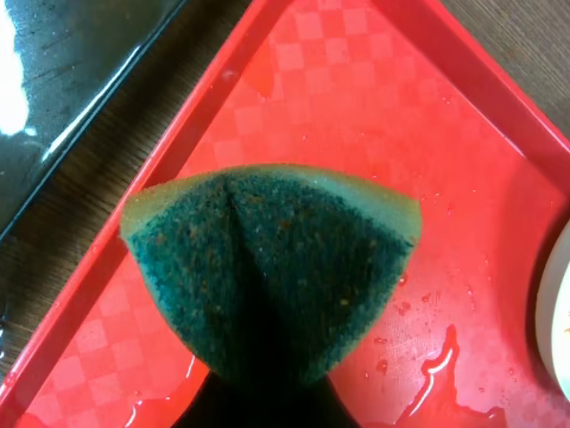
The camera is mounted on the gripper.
[request] depth check: the spot at <520, 391> beyond the spot at <115, 312>?
[reply] Yes
[request] depth check: the spot at <177, 27> beyond the spot at <194, 304>?
[reply] Yes
[request] depth check: the spot at <373, 262> beyond the spot at <184, 27>?
[reply] No
[request] What depth does the camera see the spot at <314, 252> at? No need to be exact.
[reply] About 7 cm
[request] Work out how far the spot at <314, 252> is from the spot at <115, 312>. No need to be exact.
[reply] About 12 cm
[request] The spot at <373, 262> is how far from the spot at <184, 27>? No need to be exact.
[reply] About 14 cm
